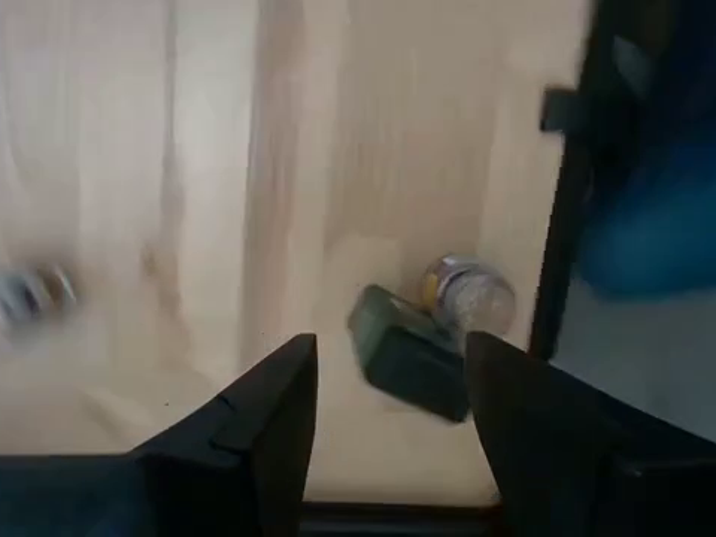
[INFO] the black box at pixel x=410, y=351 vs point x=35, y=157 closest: black box at pixel x=410, y=351
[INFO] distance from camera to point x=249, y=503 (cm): 6.1
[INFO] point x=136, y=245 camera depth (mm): 273
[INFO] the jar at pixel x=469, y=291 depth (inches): 9.7
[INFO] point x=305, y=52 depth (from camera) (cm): 26.3
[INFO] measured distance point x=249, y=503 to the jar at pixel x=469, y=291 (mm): 198
